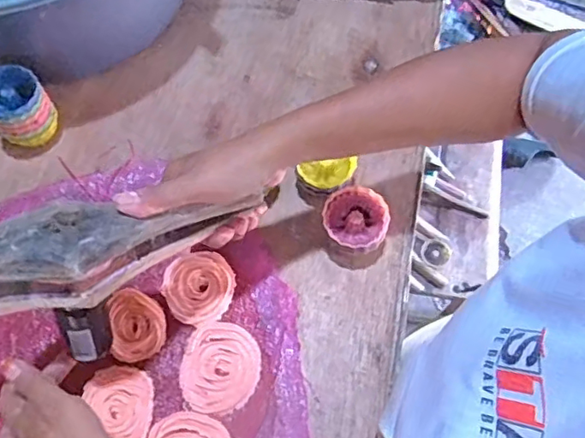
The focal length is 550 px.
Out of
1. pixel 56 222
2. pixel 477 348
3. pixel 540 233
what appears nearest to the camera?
pixel 477 348

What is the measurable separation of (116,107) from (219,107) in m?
0.130

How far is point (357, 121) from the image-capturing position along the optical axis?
42.4cm

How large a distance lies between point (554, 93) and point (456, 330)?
17.0cm

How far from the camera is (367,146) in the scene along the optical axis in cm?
44.0

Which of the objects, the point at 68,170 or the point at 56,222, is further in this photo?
the point at 68,170

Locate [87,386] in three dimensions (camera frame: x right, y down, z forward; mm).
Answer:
(-184, 151, 498)

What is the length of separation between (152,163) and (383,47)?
30.6cm

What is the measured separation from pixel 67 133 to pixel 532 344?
0.537 m

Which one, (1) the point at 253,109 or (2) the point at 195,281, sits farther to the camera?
(1) the point at 253,109

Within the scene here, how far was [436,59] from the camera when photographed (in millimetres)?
434

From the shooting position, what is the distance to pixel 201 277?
0.539 m

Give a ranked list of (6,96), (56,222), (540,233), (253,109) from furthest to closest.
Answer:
(540,233)
(253,109)
(6,96)
(56,222)

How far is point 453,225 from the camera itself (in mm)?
1178

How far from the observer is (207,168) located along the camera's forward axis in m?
0.407

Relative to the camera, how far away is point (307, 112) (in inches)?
16.79

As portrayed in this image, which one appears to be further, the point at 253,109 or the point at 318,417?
the point at 253,109

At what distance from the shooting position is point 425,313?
1405mm

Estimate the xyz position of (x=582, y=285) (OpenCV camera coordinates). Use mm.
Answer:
(150, 34, 285)

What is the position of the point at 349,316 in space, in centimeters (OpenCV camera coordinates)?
(5.5, 9.4, 53.5)

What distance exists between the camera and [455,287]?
1130mm

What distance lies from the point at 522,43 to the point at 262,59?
1.050 feet

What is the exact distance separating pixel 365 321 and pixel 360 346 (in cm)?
2.5
